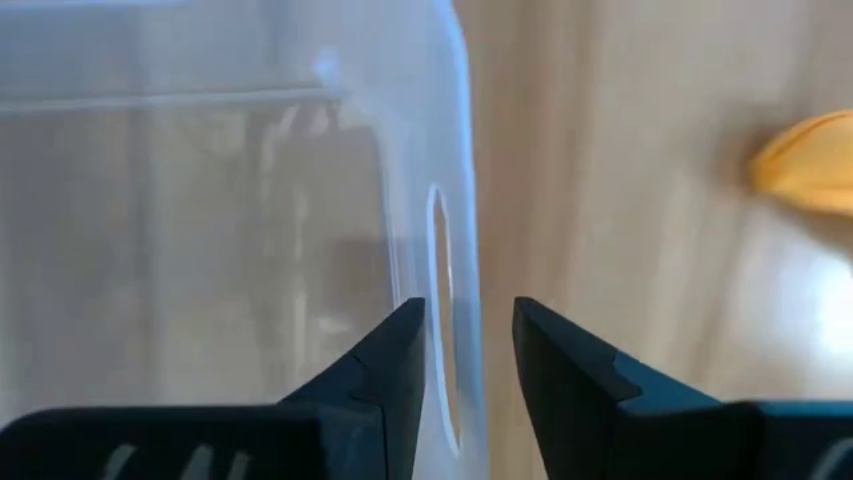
gripper advance to level with the yellow lemon (cm)	6
L/R offset to the yellow lemon (cm; positive means right)	13
